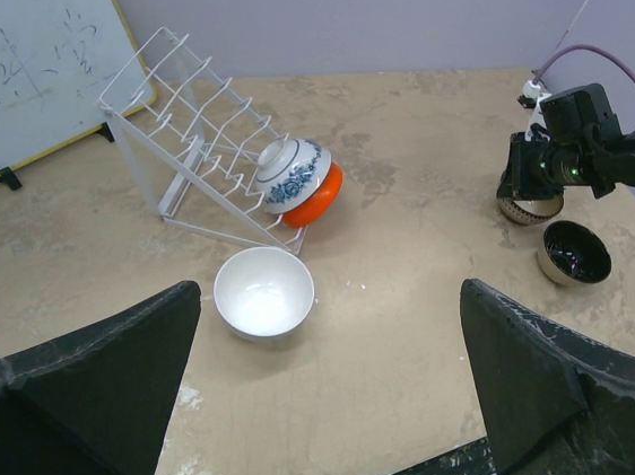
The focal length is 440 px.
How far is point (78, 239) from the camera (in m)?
0.577
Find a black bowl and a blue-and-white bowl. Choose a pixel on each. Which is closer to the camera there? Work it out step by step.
Black bowl: at (577, 253), depth ~ 71.1 cm
Blue-and-white bowl: at (294, 166), depth ~ 55.9 cm
Compare the depths: 55.9 < 71.1
Answer: blue-and-white bowl
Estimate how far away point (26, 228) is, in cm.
57.0
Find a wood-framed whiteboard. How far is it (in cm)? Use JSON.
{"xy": [60, 41], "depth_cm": 60.4}
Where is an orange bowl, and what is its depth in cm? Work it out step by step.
Position in the image: (309, 211)
Opposite edges: (291, 226), (341, 173)
Size in the image = sqrt((341 - 291)**2 + (226 - 173)**2) = 73 px
Real size ~ 10.1 cm
Depth = focal length * real size / size in the image = 440 * 10.1 / 73 = 60.9 cm
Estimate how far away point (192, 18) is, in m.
0.727
